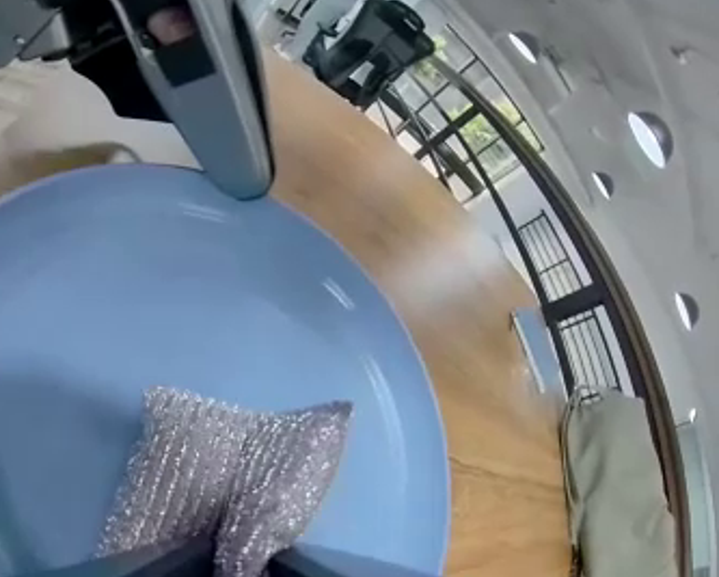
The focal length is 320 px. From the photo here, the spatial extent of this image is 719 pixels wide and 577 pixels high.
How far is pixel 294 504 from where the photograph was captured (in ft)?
0.281

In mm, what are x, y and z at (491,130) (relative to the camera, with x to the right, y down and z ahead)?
(2259, -2624, 5685)

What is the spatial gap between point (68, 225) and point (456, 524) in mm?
306

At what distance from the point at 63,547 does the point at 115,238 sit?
0.122 m

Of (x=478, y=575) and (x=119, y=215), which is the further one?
(x=478, y=575)

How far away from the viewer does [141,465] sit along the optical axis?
88 mm

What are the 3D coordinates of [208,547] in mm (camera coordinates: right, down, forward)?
(-42, 80, 72)

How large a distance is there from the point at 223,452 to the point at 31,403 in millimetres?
73

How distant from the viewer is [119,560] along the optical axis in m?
0.050

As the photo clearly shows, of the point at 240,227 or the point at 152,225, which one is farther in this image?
the point at 240,227

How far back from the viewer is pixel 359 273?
0.195 m

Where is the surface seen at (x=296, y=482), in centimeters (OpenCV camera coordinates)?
(-1.7, 6.0, 9.0)

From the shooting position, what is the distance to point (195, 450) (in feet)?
0.325

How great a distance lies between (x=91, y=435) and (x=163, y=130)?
200 millimetres

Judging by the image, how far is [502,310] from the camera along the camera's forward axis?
1.815 feet

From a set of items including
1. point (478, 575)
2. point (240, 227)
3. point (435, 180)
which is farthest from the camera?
point (435, 180)

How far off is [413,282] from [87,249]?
280 mm

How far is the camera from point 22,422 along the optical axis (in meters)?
0.060

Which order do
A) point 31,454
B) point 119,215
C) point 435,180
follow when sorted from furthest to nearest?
point 435,180 > point 119,215 > point 31,454

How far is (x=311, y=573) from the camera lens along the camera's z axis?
0.214 ft

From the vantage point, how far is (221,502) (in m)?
0.091

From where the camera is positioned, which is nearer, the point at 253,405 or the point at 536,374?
the point at 253,405

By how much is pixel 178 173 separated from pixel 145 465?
127 mm
